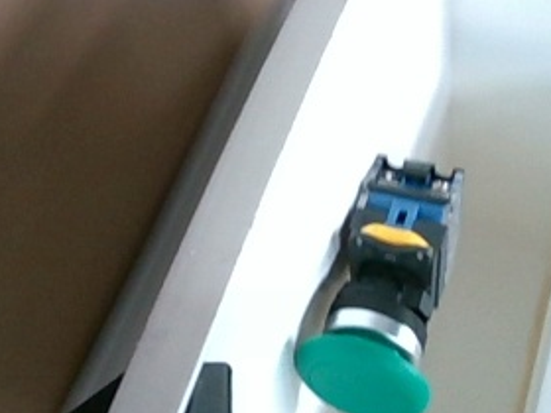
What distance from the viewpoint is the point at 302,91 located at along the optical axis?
0.506 ft

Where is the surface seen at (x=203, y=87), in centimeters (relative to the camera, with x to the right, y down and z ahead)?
(-3.0, -4.9, 30.7)

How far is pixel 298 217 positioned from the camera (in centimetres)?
22.2

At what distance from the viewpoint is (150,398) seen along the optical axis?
0.136 metres

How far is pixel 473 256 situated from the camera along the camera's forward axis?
32.2 cm

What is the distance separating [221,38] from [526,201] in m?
0.146

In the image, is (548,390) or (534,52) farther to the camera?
(534,52)

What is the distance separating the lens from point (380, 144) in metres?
0.273

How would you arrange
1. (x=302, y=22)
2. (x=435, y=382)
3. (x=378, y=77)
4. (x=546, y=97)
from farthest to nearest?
(x=546, y=97)
(x=435, y=382)
(x=378, y=77)
(x=302, y=22)

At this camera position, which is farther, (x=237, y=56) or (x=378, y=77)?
(x=237, y=56)

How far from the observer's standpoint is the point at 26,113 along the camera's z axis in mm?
208

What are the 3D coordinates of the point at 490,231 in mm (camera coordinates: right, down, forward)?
(89, 9, 329)

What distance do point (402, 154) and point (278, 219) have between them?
100mm

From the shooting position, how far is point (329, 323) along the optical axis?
0.227 meters

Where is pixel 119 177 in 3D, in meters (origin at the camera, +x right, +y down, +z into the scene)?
(-0.055, -0.010, 0.266)

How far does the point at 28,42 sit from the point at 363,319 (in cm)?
12.2

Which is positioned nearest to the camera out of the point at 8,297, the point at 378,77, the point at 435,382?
the point at 8,297

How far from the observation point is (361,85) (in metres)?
0.247

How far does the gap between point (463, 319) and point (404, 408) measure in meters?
0.084

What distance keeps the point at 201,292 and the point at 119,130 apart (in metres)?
0.131

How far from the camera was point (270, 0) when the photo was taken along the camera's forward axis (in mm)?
345

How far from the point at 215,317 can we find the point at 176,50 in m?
0.162
